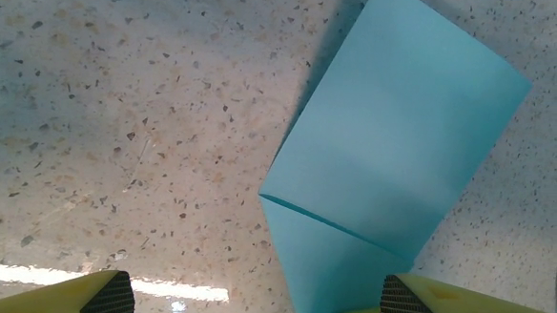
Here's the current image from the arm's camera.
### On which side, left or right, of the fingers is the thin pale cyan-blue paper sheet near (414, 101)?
right

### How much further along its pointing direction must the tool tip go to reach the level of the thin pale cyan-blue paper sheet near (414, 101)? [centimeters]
11.2 cm

